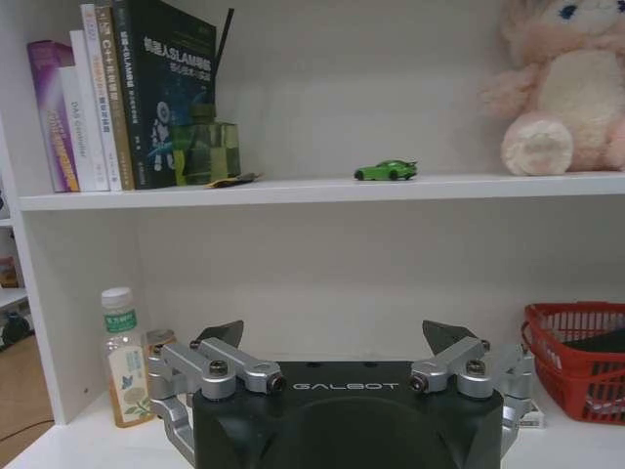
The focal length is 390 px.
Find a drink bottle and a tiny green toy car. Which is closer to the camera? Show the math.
Drink bottle: pixel (123, 357), depth ≈ 54.5 cm
Tiny green toy car: pixel (386, 171), depth ≈ 47.3 cm
Compare the depths: 47.3 < 54.5
Answer: tiny green toy car
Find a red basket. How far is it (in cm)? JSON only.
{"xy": [581, 357], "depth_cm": 49.8}
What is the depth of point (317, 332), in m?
0.740
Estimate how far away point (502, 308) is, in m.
0.675
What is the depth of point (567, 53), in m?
0.488
